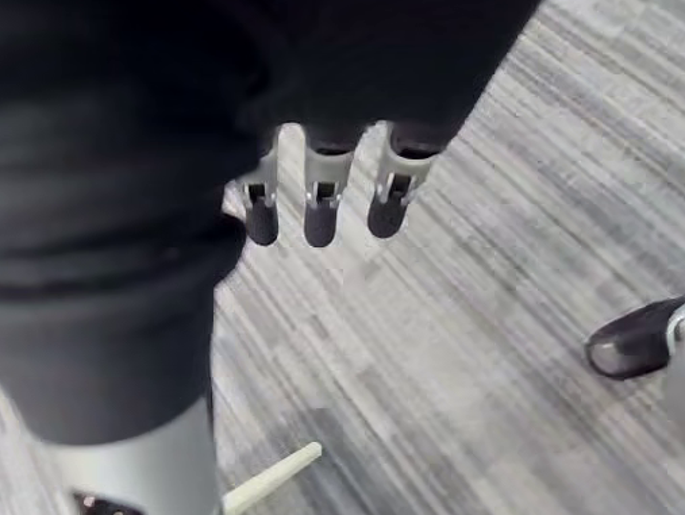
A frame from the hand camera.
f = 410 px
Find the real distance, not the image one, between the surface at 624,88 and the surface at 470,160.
188 millimeters
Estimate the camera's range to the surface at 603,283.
516 millimeters
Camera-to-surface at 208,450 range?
73 millimeters
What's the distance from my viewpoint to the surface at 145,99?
43 millimeters
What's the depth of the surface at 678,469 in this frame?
460 millimeters
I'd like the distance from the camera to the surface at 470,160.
589 millimeters
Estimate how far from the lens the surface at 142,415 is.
58 millimeters
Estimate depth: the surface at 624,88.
538 millimeters
